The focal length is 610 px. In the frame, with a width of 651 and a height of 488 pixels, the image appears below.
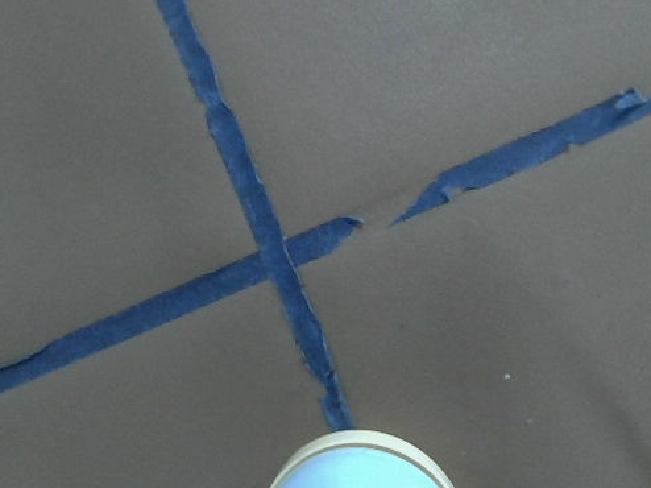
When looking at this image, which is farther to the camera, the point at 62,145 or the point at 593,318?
the point at 62,145

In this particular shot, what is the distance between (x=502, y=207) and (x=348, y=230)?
0.050 metres

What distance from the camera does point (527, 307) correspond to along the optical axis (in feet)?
0.641

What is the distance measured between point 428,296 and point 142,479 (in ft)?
0.377

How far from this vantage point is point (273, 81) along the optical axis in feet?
0.705

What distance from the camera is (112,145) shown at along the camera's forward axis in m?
0.219

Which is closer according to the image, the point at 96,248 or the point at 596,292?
the point at 596,292

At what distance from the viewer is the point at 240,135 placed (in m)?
0.214

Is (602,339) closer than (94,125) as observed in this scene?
Yes

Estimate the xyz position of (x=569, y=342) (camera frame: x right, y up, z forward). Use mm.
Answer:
(76, -31, 193)

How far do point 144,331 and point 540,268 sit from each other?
134mm

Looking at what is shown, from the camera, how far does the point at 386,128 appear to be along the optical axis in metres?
0.208

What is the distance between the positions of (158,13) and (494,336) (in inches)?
6.47

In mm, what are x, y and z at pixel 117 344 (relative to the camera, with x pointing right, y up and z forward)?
(-73, -35, 210)

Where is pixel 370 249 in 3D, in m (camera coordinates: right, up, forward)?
(0.015, -0.002, 0.203)

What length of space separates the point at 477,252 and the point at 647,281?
2.03 inches

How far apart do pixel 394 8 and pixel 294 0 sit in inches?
1.40

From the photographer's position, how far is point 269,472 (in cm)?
19.9

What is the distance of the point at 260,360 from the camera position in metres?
0.204

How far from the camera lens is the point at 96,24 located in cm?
22.6

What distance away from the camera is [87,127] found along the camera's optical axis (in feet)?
0.726
